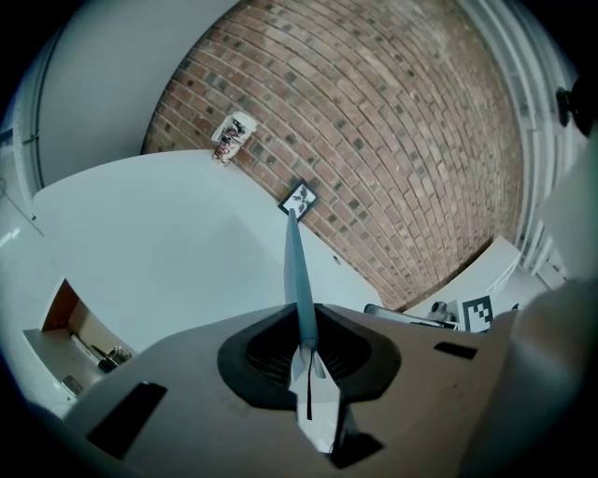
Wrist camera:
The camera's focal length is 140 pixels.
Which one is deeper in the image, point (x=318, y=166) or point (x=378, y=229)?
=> Point (x=378, y=229)
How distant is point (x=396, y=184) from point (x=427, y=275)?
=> 82.1 centimeters
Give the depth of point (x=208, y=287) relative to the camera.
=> 18.5 centimeters
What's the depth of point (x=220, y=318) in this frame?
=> 16.7 centimeters
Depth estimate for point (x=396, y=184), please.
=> 53.9 centimeters
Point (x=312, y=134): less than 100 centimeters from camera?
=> Yes
